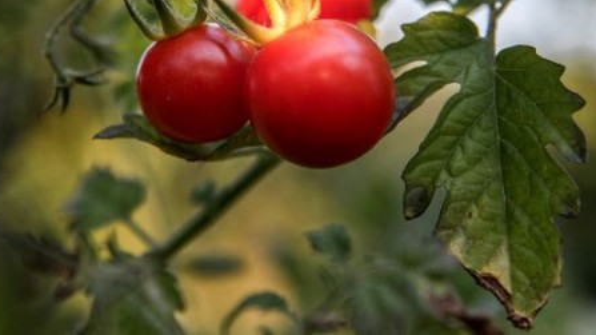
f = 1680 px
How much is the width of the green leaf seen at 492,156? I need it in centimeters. 3.8 centimetres.
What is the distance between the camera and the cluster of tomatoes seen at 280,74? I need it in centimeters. 32.0 centimetres.
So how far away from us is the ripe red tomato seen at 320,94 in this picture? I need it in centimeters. 31.7 centimetres.
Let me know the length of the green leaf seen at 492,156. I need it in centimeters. 6.6 centimetres.
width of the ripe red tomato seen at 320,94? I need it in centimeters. 2.8 centimetres.
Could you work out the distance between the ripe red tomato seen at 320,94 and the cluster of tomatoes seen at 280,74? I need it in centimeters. 0.9 centimetres.
